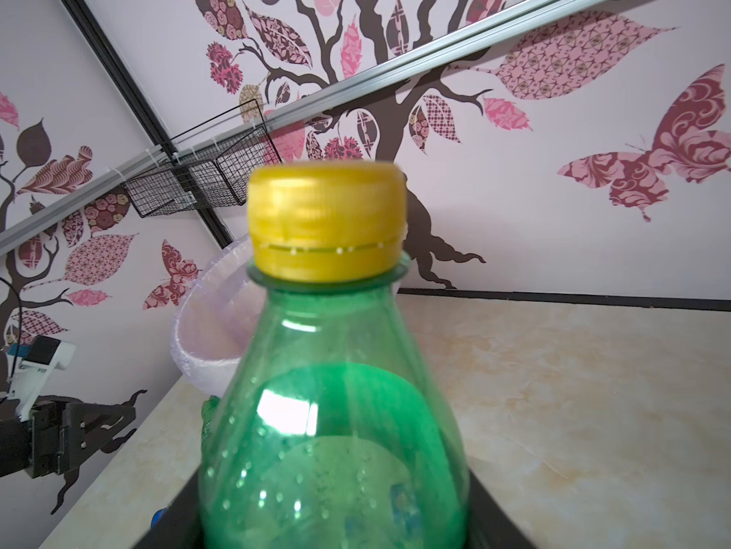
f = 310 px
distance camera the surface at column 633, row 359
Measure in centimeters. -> 47.3 cm
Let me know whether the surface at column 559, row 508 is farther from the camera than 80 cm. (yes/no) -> no
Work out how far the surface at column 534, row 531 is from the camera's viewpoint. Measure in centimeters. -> 37.0 cm
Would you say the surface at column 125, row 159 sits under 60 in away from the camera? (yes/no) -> yes
